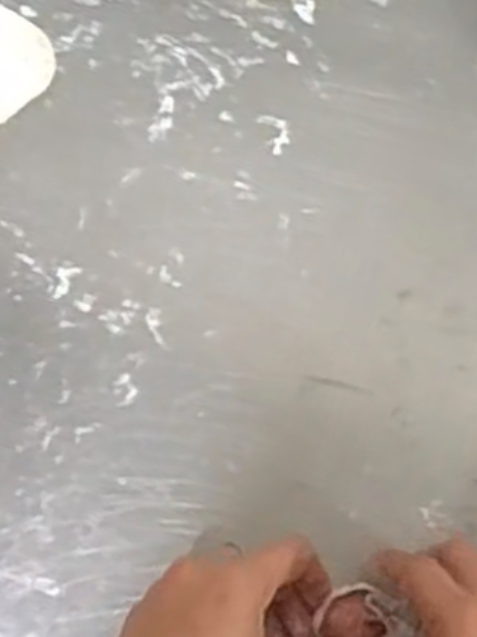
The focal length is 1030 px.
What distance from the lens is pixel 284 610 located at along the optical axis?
1.572 ft

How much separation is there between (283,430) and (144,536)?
0.279 ft

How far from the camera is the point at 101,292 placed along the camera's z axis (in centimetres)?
54.8

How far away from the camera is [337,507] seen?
506mm

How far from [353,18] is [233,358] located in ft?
0.72

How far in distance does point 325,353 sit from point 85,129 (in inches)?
7.34

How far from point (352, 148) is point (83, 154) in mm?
150

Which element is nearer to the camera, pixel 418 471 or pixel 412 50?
pixel 418 471

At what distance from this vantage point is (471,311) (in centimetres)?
53.9

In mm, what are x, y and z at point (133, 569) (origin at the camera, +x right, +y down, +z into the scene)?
(-50, 120, 502)

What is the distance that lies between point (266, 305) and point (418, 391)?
9.1 centimetres

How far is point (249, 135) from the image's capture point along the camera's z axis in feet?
1.87

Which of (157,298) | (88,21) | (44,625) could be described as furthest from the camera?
(88,21)

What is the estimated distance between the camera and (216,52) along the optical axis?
0.59 metres

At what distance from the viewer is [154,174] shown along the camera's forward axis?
56.7 centimetres

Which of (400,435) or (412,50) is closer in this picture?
(400,435)

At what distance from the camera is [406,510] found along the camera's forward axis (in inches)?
19.93

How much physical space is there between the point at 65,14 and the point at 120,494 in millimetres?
283

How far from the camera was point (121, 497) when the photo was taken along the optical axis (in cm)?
51.3

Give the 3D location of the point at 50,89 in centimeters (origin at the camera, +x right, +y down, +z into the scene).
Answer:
(-10.7, -13.1, 58.8)

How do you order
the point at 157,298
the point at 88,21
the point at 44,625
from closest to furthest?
the point at 44,625, the point at 157,298, the point at 88,21

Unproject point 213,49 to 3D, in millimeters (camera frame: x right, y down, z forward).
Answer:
(-15, -157, 591)
